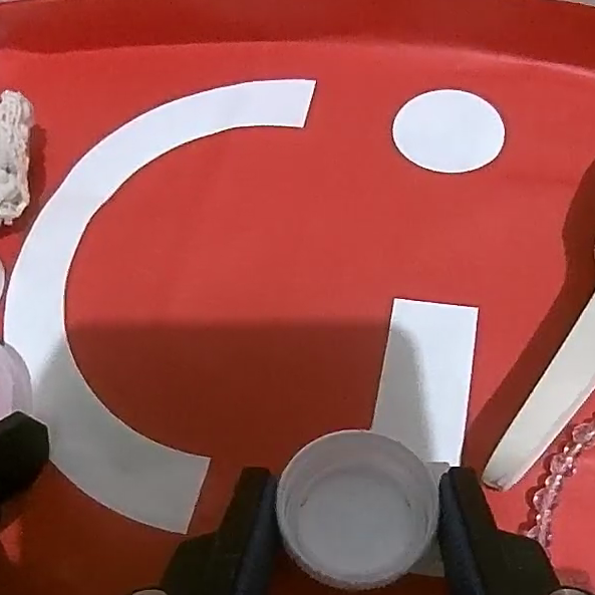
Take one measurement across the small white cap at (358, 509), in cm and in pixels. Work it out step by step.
True span ≈ 3.0 cm
Endpoints: (358, 430), (358, 590)
Span in pixels = 590 - 430 = 160 px
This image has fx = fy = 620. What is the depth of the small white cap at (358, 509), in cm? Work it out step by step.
Distance = focal length × true span / span in pixels = 620 × 3.0 / 160 = 11.6 cm
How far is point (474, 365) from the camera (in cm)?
13.9
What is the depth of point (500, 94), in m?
0.16
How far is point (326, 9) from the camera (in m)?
0.16
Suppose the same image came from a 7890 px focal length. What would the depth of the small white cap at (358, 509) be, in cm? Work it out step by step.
Distance = focal length × true span / span in pixels = 7890 × 3.0 / 160 = 147.9 cm
